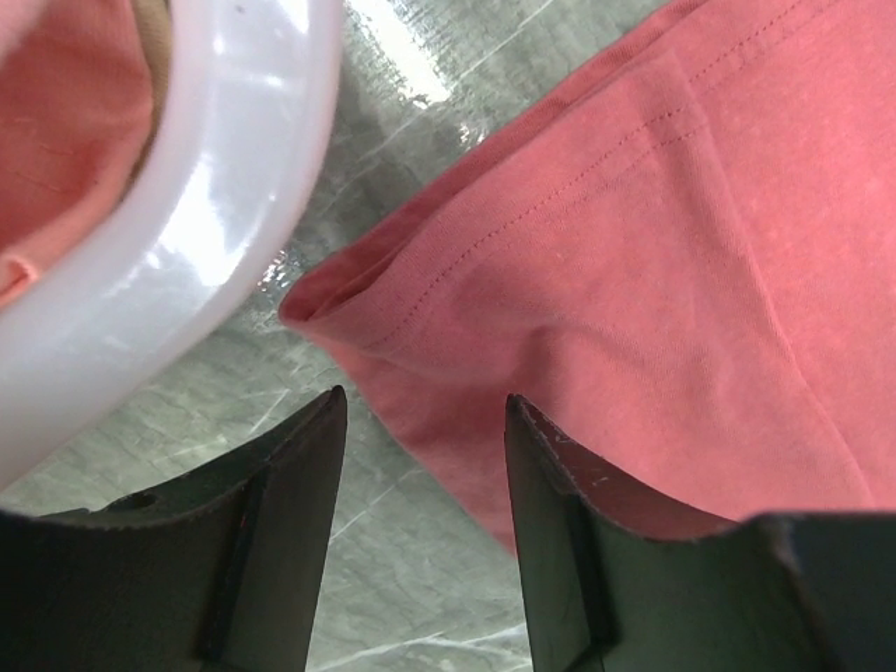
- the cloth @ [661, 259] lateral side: Right
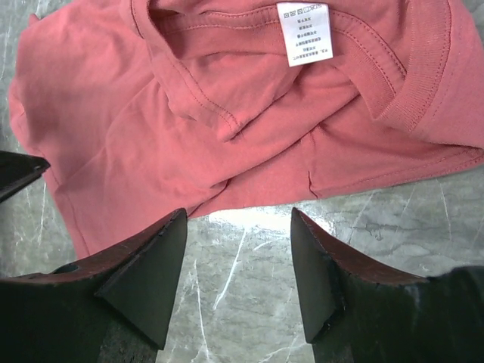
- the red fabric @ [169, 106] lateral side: Left
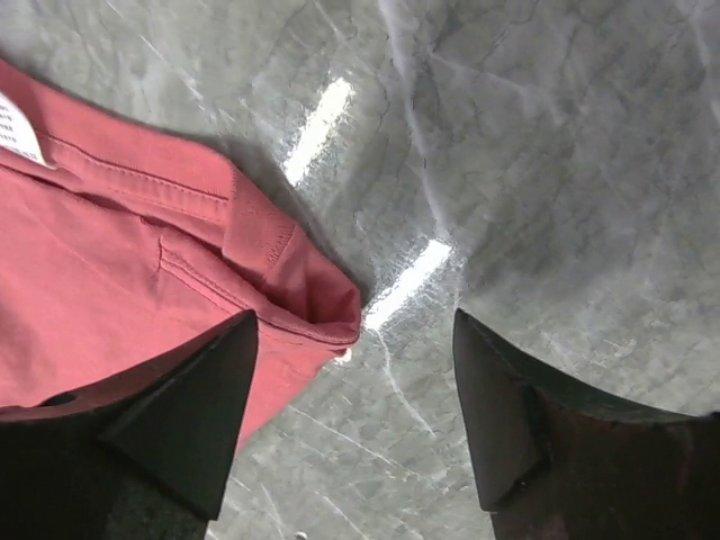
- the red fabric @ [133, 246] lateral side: Left
